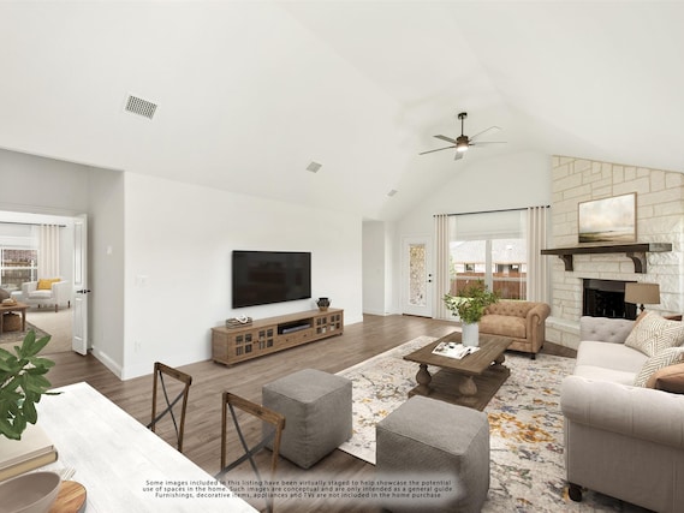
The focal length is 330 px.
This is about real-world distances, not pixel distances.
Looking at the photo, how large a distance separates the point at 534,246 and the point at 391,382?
4616mm

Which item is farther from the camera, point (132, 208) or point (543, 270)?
point (543, 270)

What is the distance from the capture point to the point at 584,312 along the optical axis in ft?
19.1

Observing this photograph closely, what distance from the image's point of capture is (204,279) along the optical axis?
4555 mm

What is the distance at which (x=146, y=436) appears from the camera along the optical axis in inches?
49.0

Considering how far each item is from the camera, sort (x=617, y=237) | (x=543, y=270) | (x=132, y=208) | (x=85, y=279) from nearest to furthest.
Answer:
1. (x=132, y=208)
2. (x=85, y=279)
3. (x=617, y=237)
4. (x=543, y=270)

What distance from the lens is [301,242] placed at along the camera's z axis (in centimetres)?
609

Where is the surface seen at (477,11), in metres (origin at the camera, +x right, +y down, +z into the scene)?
(1.01, -1.84, 2.57)

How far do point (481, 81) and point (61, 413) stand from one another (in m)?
4.87

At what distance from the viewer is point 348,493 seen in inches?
79.7

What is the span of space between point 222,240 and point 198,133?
1.60 m

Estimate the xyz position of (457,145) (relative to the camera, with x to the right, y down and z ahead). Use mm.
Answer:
(1606, -1551, 4794)

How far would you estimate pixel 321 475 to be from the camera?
2.18 meters

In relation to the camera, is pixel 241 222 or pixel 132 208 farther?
pixel 241 222

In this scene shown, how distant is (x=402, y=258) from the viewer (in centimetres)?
862

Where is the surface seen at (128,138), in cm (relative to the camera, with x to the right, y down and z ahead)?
(-221, -122, 334)

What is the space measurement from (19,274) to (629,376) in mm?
12918

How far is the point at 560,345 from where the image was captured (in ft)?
18.4

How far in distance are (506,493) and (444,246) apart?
20.2 ft

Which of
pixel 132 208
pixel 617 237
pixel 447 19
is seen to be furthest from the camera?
pixel 617 237

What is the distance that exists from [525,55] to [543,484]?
10.7 ft

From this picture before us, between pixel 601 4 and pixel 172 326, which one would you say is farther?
pixel 172 326

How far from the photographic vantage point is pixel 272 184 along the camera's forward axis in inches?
199
